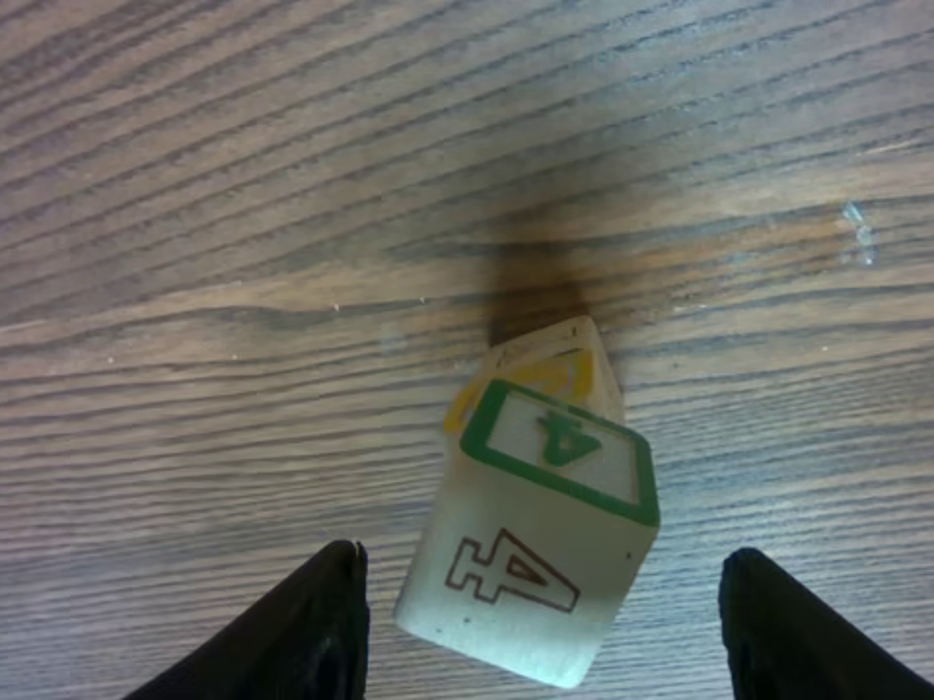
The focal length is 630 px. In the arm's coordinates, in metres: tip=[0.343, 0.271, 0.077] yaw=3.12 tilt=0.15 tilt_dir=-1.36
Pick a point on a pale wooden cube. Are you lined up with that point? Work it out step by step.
Pale wooden cube: at (543, 522)
Spot straight below the gripper: (561, 578)
Gap right in the picture ≈ -0.001 m
Gap up in the picture ≈ 0.015 m
Picture right, in the arm's axes = (cos(yaw), sin(yaw)) = (cos(3.12), sin(3.12)) = (-1.000, 0.022)
Picture up, in the arm's axes = (-sin(yaw), cos(yaw)) = (-0.022, -1.000)
Move = gap right × picture right + gap up × picture up = -0.001 × (-1.000, 0.022) + 0.015 × (-0.022, -1.000) = (0.001, -0.015) m
Target = tip + move = (0.343, 0.271) + (0.001, -0.015) = (0.344, 0.256) m
Length of the move = √(0.001² + (-0.015)²) = 0.015 m
Lined up (within 0.02 m)? 0.015 < 0.02, so yes
